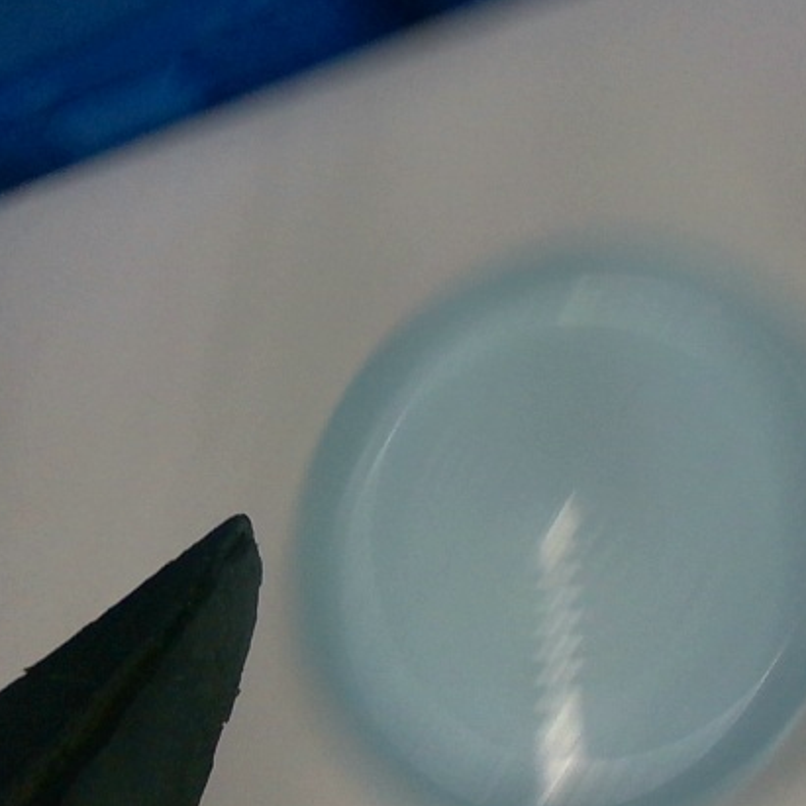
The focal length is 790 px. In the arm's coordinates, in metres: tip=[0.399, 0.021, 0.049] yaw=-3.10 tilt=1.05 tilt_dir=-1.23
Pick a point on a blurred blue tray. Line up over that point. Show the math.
Blurred blue tray: at (130, 10)
Where the gripper would land: (780, 653)
Offset right in the image: about -0.283 m
Offset up in the image: about 0.328 m
Image right, in the arm's axes = (cos(yaw), sin(yaw)) = (cos(-3.10), sin(-3.10)) = (-0.999, -0.042)
Image up, in the arm's axes = (-sin(yaw), cos(yaw)) = (0.042, -0.999)
Move = offset right * image right + offset up * image up = -0.283 * (-0.999, -0.042) + 0.328 * (0.042, -0.999) = (0.296, -0.316) m
Goal = tip + move = (0.399, 0.021) + (0.296, -0.316) = (0.695, -0.295) m
Distance to move = sqrt(0.296^2 + (-0.316)^2) = 0.433 m
Already lined up (within 0.02 m)? 0.433 >= 0.02, so no
